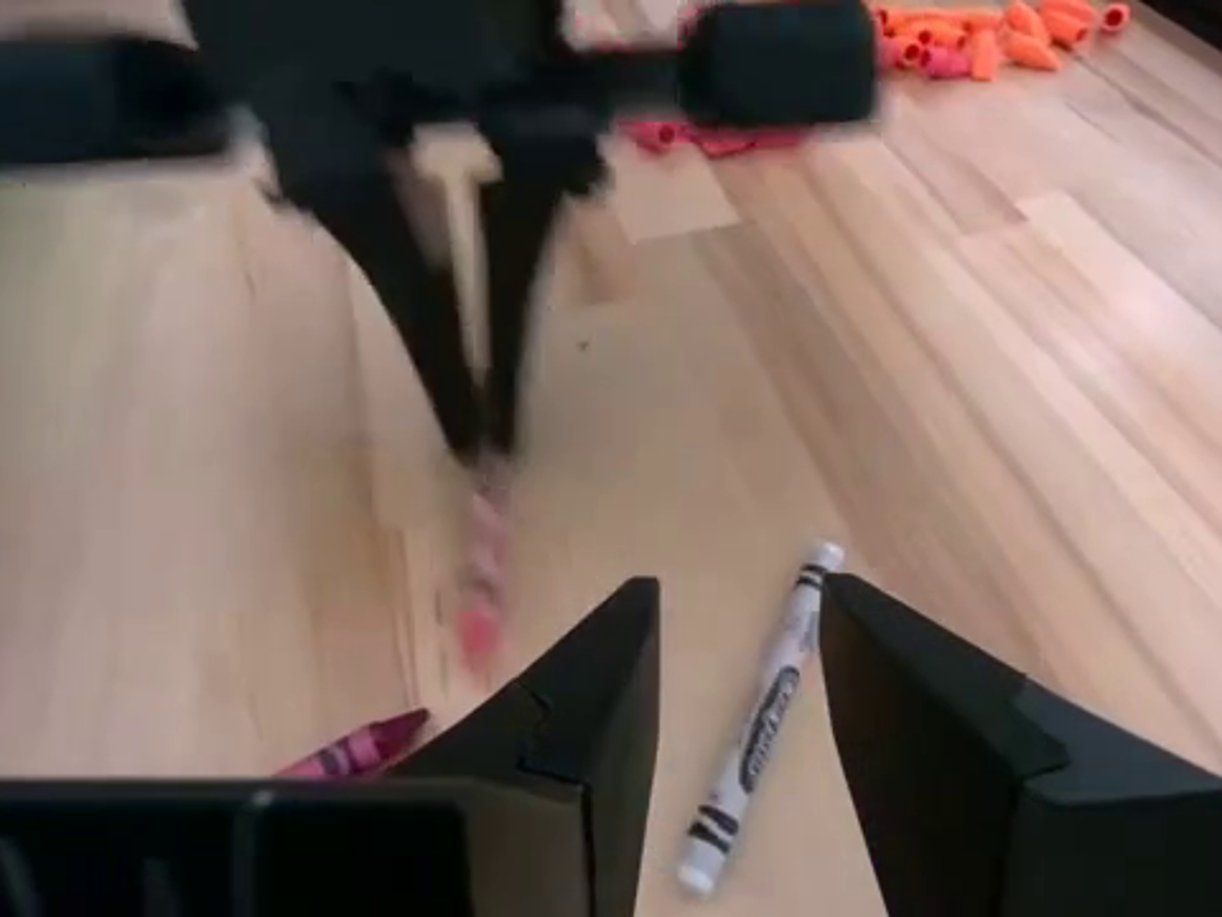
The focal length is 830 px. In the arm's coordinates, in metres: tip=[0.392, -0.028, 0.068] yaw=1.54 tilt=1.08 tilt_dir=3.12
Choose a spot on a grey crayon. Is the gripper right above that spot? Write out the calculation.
Grey crayon: at (759, 727)
Going straight down, the gripper lands at: (728, 801)
Offset right in the image ≈ 0.008 m
Offset up in the image ≈ 0.016 m
Image right, in the arm's axes = (cos(yaw), sin(yaw)) = (cos(1.54), sin(1.54)) = (0.031, 1.000)
Image up, in the arm's axes = (-sin(yaw), cos(yaw)) = (-1.000, 0.031)
Move = offset right * image right + offset up * image up = 0.008 * (0.031, 1.000) + 0.016 * (-1.000, 0.031) = (-0.016, 0.008) m
Goal = tip + move = (0.392, -0.028) + (-0.016, 0.008) = (0.376, -0.020) m
Length of the move = sqrt((-0.016)^2 + 0.008^2) = 0.018 m
Lined up (within 0.02 m)? 0.018 < 0.02, so yes
